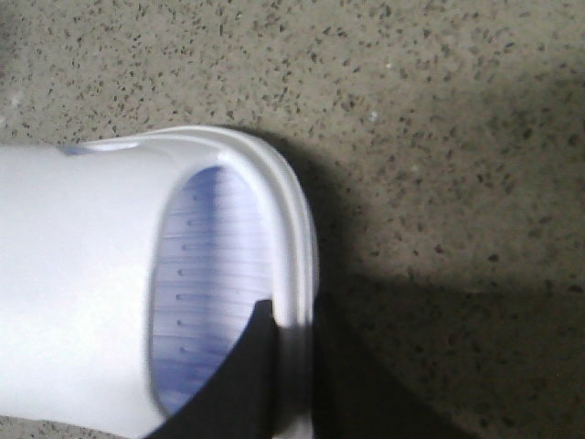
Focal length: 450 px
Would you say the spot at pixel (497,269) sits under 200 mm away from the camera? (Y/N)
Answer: Y.
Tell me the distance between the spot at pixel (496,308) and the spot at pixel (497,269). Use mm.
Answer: 10 mm.
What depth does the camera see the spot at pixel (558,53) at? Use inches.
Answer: 4.7 in.
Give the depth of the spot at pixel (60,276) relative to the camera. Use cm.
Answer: 12.1 cm.
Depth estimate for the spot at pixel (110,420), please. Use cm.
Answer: 12.1 cm.
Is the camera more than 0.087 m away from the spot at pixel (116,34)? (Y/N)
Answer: Y.
